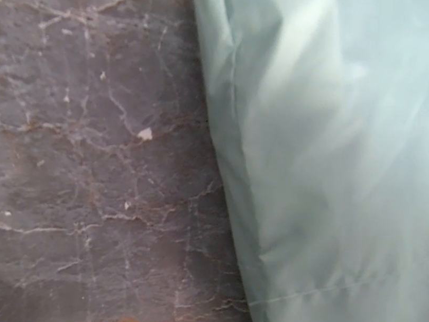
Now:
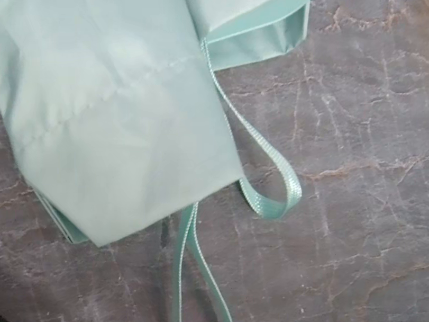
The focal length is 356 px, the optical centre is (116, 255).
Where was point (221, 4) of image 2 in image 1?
out of view
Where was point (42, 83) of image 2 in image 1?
[332, 243]
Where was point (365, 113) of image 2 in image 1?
out of view
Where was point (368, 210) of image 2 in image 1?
out of view
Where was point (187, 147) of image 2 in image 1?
out of view
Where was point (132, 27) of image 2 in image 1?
out of view
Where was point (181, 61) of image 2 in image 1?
out of view
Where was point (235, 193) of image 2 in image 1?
out of view
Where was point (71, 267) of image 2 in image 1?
out of view
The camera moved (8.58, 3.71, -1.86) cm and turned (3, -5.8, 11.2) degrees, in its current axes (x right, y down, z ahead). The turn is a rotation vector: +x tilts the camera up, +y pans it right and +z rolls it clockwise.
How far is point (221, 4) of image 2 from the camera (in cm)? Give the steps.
In image 1: out of view, so can't triangulate
Depth by eye ≈ 11.5 cm
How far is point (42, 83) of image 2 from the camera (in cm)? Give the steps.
In image 1: (332, 243)
Lens distortion: small, but non-square pixels can throw off triangulation
Depth by eye ≈ 10.5 cm
